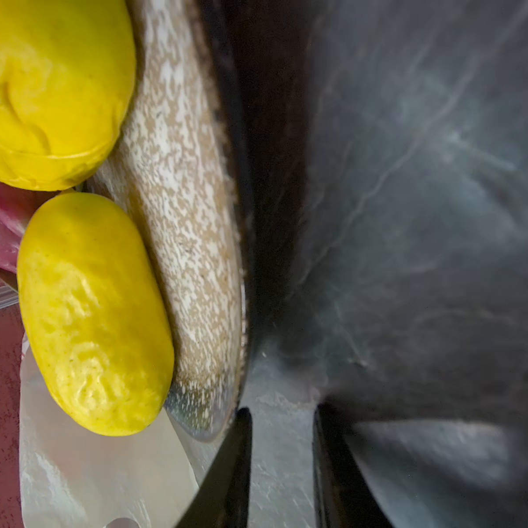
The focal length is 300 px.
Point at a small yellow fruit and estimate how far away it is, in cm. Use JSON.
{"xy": [91, 301], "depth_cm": 10.7}
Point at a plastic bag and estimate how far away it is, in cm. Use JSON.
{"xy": [91, 479], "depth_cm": 25.0}
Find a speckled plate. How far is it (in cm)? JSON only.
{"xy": [173, 174], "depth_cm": 8.5}
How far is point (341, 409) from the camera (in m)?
0.086
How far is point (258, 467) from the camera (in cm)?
15.5
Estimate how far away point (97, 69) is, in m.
0.073
